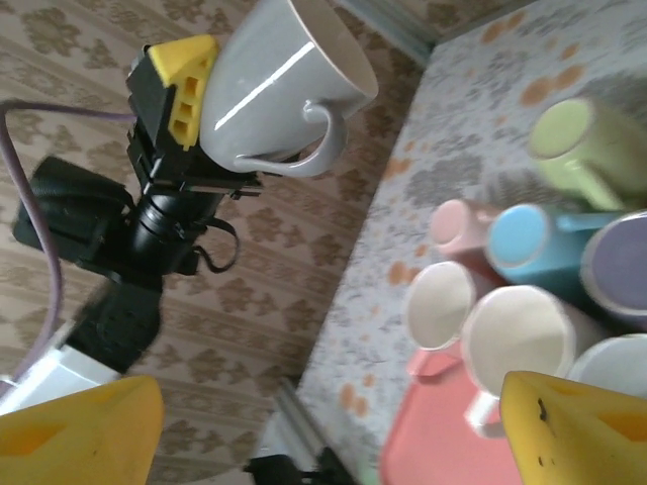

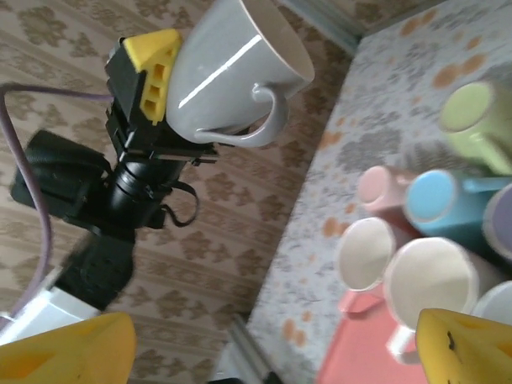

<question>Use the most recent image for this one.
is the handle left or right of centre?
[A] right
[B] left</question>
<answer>A</answer>
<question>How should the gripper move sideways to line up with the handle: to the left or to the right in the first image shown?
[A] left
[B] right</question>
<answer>B</answer>
